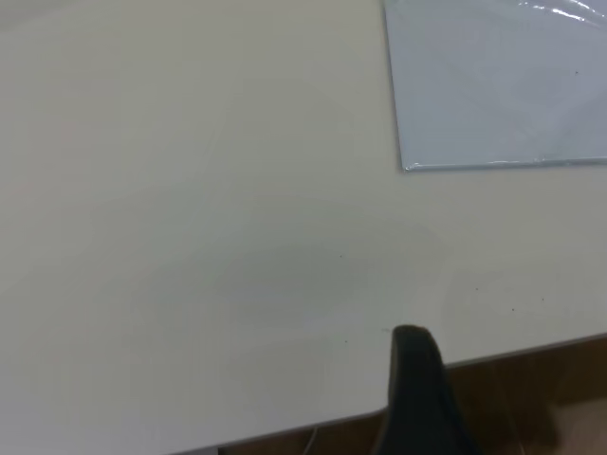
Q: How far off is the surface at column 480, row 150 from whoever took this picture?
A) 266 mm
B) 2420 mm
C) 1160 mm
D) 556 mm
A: D)
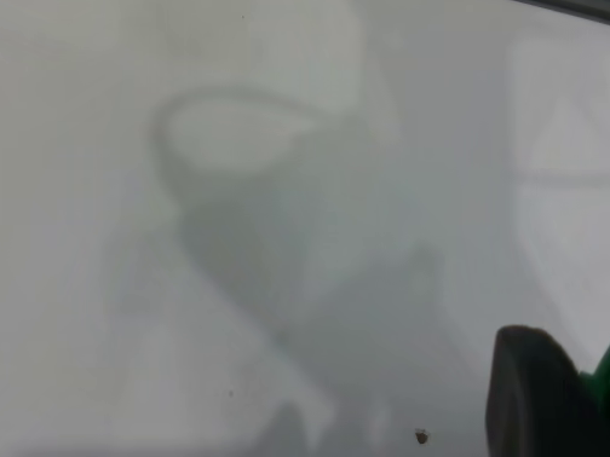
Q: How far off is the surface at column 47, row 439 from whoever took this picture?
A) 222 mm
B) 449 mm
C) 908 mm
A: A)
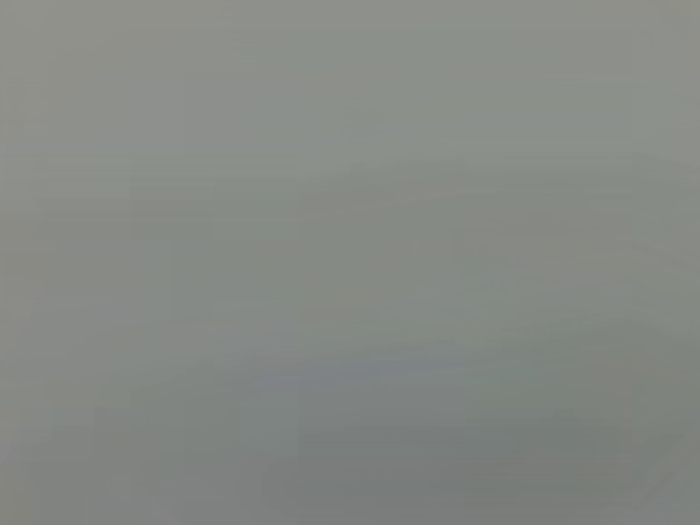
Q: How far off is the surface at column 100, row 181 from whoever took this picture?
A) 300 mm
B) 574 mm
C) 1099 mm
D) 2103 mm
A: B)
